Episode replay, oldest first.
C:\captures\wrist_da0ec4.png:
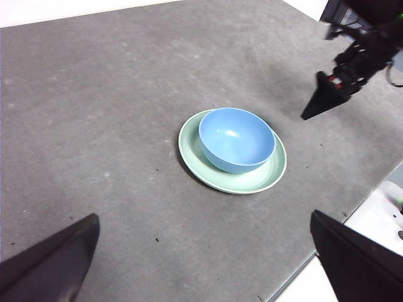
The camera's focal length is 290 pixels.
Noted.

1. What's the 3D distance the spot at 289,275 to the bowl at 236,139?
approx 9.8 inches
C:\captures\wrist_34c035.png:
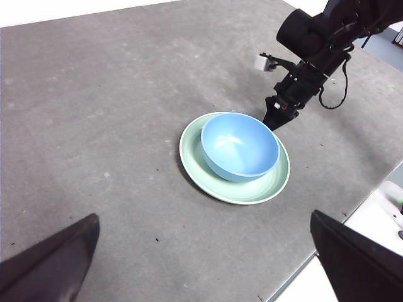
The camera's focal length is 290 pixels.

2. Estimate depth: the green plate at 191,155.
19.7 inches from the camera.
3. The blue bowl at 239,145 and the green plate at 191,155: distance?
Straight line: 3.9 inches.
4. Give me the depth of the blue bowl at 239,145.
About 21.2 inches.
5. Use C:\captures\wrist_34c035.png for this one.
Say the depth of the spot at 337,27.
The depth is 16.4 inches.
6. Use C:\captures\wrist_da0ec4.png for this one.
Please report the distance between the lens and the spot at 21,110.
The depth is 20.1 inches.
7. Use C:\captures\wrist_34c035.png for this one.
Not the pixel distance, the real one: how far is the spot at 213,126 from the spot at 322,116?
Best guess: 11.4 inches.
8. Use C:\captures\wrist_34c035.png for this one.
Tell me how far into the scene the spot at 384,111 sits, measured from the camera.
Estimated at 28.3 inches.
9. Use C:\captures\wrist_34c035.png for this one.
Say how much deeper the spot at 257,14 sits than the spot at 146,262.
By about 22.6 inches.
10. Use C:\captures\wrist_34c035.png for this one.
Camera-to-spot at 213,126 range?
20.6 inches from the camera.
